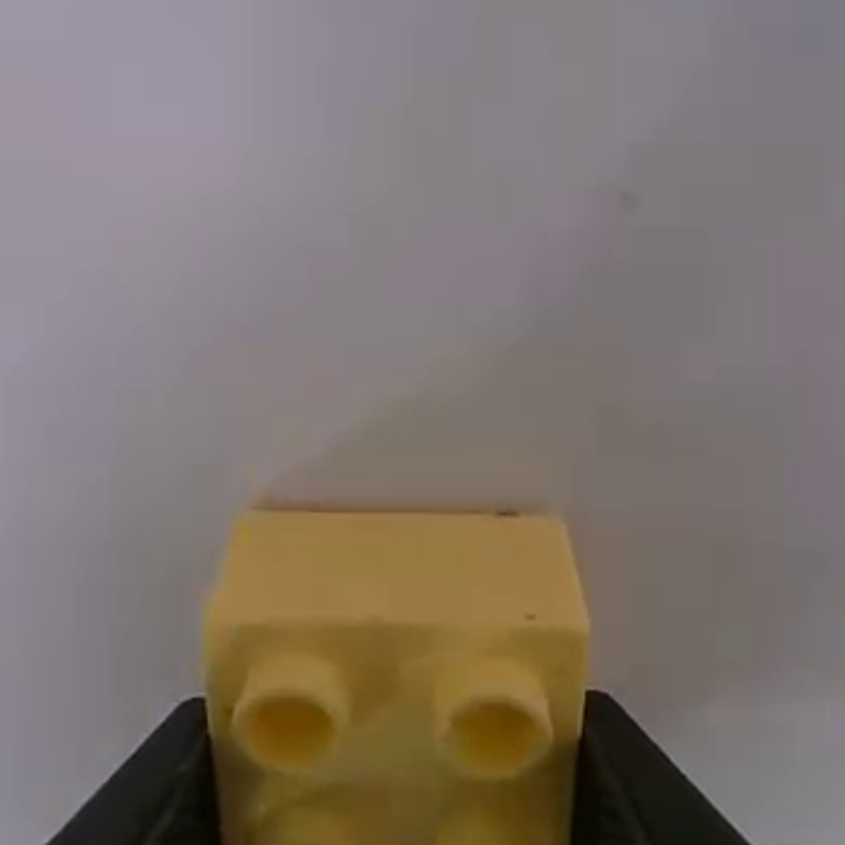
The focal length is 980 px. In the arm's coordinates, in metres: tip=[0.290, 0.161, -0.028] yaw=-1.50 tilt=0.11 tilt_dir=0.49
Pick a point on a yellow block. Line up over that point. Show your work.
Yellow block: pixel (396, 743)
Going straight down, the gripper lands at: (400, 753)
Offset right in the image: about 0.001 m
Offset up in the image: about 0.010 m
Image right, in the arm's axes = (cos(yaw), sin(yaw)) = (cos(-1.50), sin(-1.50)) = (0.071, -0.997)
Image up, in the arm's axes = (-sin(yaw), cos(yaw)) = (0.997, 0.071)
Move = offset right * image right + offset up * image up = 0.001 * (0.071, -0.997) + 0.010 * (0.997, 0.071) = (0.010, 0.000) m
New position = tip + move = (0.290, 0.161) + (0.010, 0.000) = (0.300, 0.161) m
Distance to move = sqrt(0.010^2 + 0.000^2) = 0.010 m
Lined up already (within 0.02 m)? 0.010 < 0.02, so yes
